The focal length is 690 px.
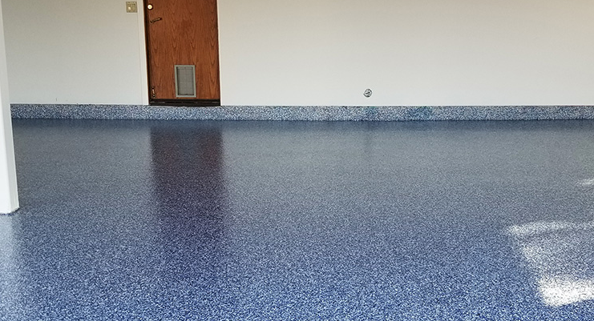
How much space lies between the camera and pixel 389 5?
7460 millimetres

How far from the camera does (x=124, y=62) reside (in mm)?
7763

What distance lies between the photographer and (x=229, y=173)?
551 cm

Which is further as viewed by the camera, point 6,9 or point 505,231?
point 6,9

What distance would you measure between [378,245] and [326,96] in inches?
158

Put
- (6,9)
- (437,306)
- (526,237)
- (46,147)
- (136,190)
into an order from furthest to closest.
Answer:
(6,9), (46,147), (136,190), (526,237), (437,306)

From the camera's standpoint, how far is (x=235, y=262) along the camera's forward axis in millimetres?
3691

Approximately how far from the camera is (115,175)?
17.9 ft

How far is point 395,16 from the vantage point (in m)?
7.49

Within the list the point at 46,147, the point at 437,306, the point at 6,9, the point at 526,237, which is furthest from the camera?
the point at 6,9

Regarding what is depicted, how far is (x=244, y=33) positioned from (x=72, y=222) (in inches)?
149

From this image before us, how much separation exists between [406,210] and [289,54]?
352 cm

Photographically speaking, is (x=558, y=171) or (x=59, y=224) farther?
(x=558, y=171)

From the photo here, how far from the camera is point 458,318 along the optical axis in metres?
3.02

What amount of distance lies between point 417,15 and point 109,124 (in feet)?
11.7

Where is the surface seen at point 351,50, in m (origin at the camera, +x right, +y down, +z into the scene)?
(0.60, -1.22, 7.59)

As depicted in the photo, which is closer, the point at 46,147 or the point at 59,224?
the point at 59,224

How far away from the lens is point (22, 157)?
238 inches

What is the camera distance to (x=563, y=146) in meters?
6.38

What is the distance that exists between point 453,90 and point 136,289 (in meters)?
5.18

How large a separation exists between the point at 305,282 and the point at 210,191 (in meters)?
1.76

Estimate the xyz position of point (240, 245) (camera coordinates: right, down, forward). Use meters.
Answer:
(-0.32, 0.48, 3.94)

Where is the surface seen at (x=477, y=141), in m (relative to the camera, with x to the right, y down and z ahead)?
(1.73, -0.19, 6.62)
